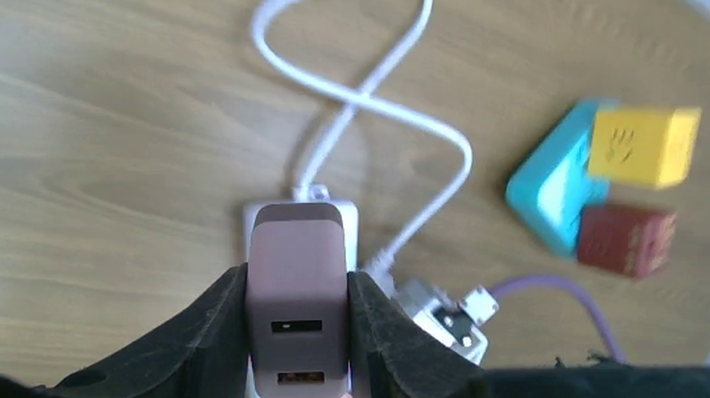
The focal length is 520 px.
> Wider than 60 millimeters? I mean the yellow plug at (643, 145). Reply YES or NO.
YES
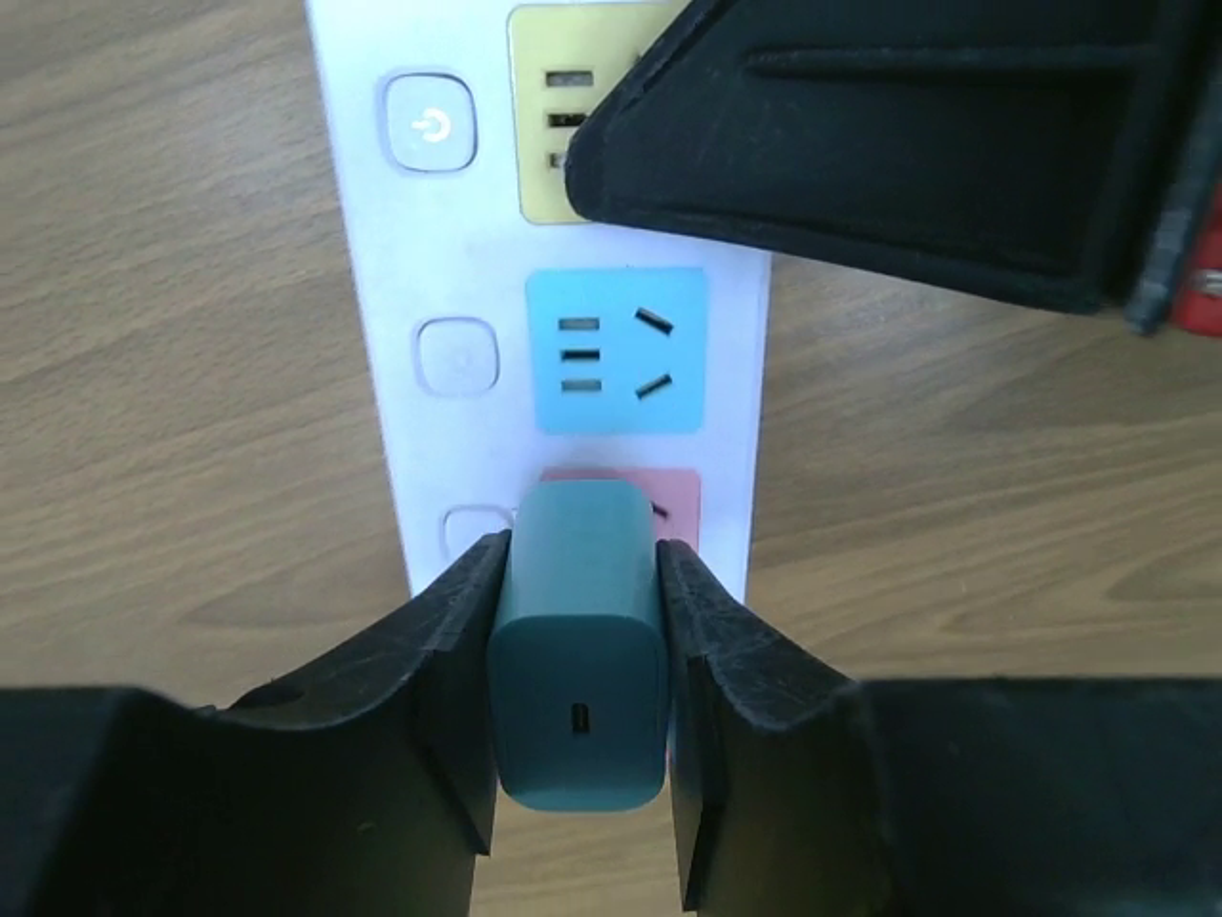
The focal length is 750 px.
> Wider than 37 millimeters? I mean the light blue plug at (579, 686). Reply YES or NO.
NO
